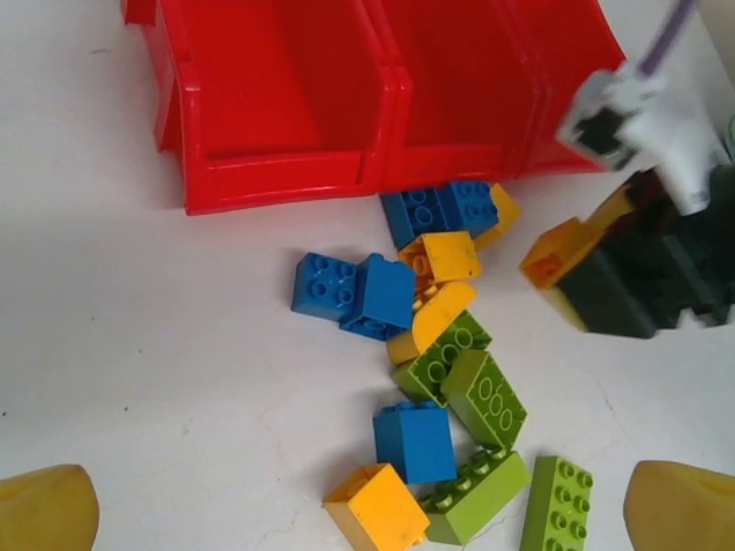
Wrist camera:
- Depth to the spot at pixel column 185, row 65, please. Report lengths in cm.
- The spot at pixel column 185, row 65 lies at roughly 24.5 cm from the camera.
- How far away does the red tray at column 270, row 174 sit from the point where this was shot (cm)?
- From the lens, the red tray at column 270, row 174 is about 28.6 cm away.
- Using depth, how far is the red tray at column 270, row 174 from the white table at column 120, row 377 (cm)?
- Measured in 3D, the distance from the red tray at column 270, row 174 to the white table at column 120, row 377 is 12.9 cm.
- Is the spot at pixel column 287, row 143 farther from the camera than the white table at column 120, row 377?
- yes
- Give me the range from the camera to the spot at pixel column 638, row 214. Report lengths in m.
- The spot at pixel column 638, row 214 has a depth from the camera of 0.265 m.
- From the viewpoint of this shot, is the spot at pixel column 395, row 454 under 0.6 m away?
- yes
